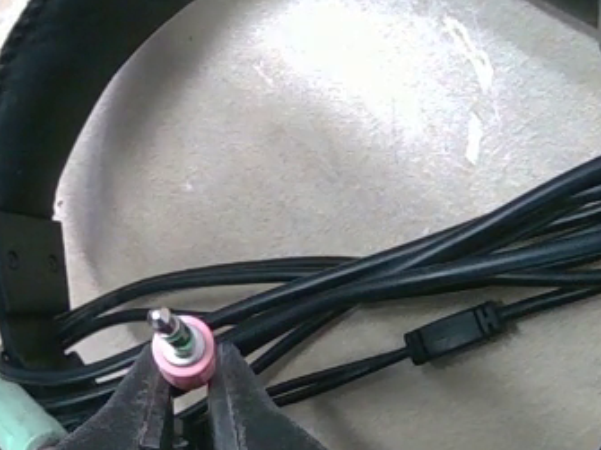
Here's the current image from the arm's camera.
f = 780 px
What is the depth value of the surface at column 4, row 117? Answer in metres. 0.175
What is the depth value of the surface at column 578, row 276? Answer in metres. 0.159
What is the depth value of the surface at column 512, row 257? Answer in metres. 0.153
